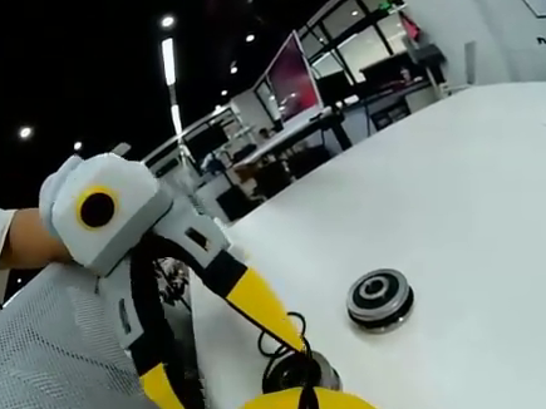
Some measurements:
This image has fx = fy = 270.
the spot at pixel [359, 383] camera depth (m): 0.117
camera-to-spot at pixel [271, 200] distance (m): 0.574
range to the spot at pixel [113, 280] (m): 0.154
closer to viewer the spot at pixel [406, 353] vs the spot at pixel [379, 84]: spot at pixel [406, 353]
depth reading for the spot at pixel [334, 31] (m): 2.956
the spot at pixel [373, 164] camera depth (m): 0.421
